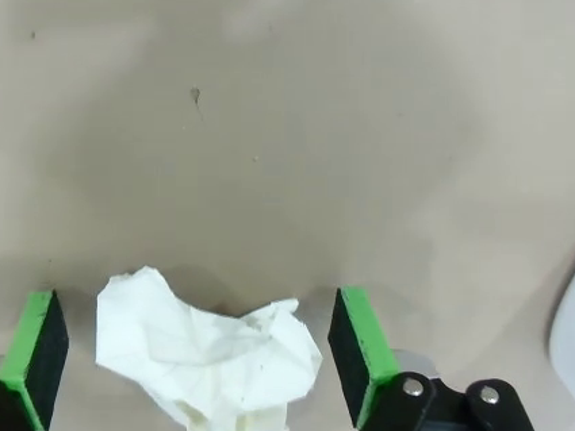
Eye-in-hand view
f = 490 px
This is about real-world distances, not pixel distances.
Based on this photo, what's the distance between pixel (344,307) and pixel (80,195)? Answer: 7.9 cm.
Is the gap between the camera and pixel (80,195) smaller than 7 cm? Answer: Nope.
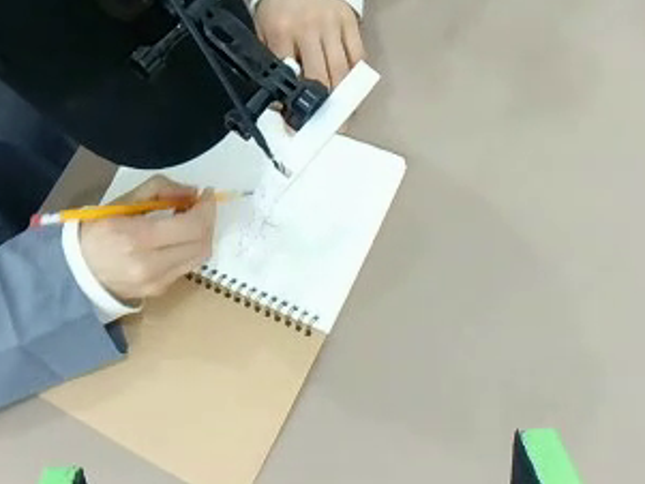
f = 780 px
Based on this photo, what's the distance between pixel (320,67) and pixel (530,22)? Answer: 18.0 cm.
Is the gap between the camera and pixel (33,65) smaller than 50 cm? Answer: Yep.
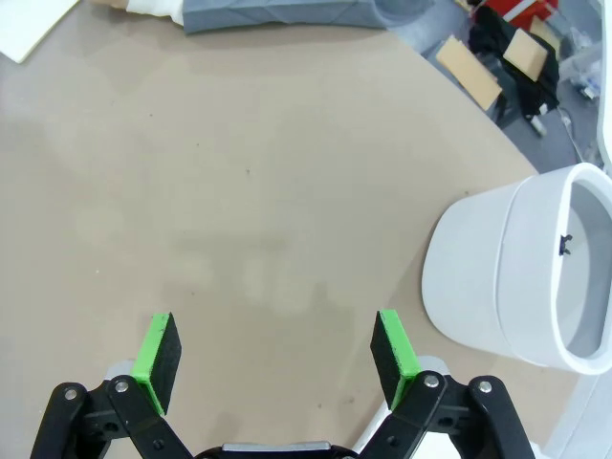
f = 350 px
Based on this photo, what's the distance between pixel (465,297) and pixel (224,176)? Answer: 19.2 cm.
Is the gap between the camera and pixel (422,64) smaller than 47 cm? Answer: Yep.
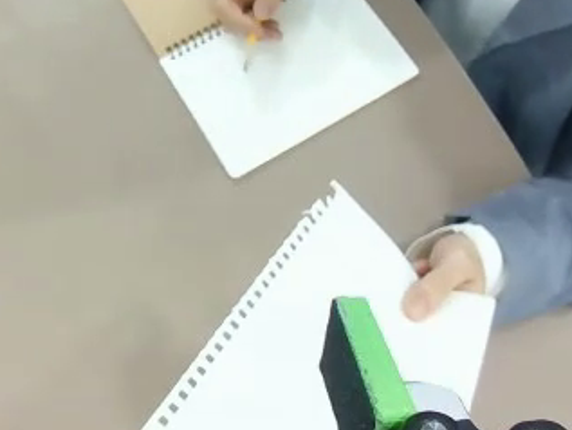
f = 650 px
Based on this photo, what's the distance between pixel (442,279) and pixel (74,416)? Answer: 32.5 cm.
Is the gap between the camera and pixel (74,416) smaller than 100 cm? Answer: Yep.
